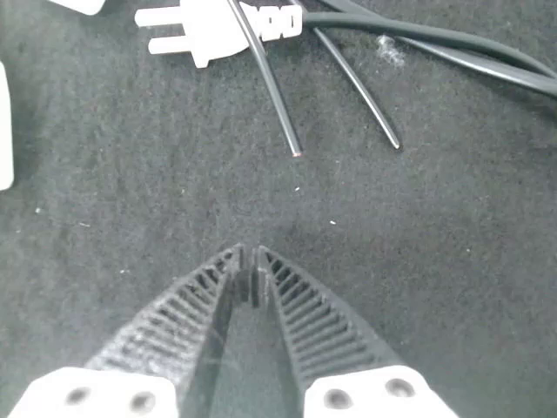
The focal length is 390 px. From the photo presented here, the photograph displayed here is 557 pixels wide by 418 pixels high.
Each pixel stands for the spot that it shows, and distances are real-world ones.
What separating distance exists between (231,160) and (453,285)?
0.09 metres

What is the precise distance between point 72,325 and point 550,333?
0.514ft

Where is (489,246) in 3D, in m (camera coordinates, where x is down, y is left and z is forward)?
(0.014, -0.071, 0.131)

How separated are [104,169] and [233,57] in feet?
0.20

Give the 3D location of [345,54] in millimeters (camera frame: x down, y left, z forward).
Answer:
(-52, -25, 139)

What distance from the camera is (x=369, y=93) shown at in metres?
0.14

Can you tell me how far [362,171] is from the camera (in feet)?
0.45

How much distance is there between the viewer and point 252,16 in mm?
132

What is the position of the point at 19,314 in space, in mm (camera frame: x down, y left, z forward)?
(39, 88, 138)

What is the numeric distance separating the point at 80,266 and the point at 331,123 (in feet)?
0.33

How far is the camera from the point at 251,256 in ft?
0.44

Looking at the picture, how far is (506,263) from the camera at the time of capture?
131 mm

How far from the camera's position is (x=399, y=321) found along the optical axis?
13.1cm

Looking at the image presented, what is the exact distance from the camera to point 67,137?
0.14 meters

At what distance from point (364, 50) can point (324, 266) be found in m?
0.08

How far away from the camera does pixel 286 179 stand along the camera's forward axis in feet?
0.45

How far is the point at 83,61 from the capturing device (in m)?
0.14

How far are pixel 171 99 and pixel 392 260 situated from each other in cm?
9.4
